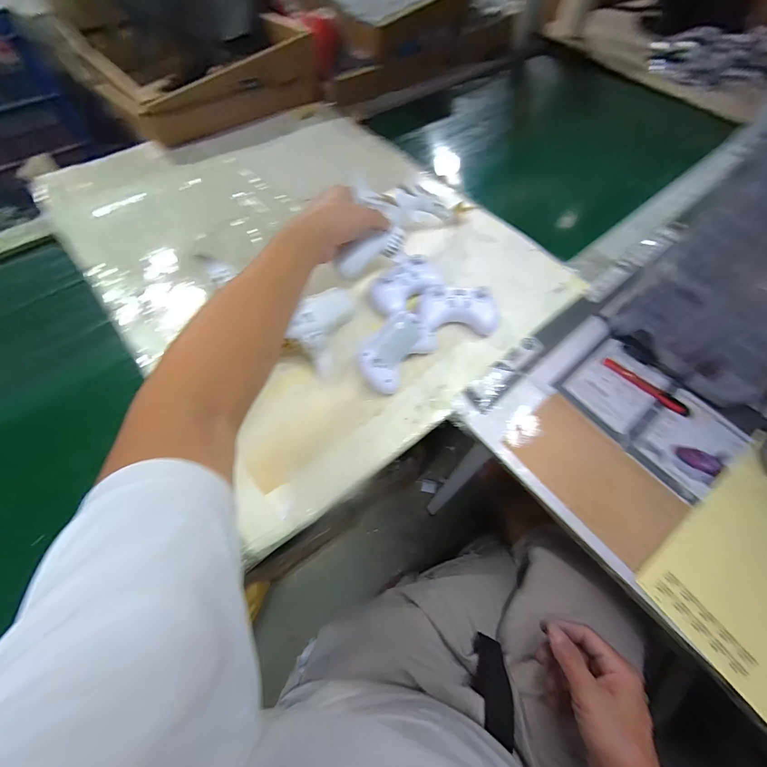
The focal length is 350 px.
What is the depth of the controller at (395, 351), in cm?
45.2
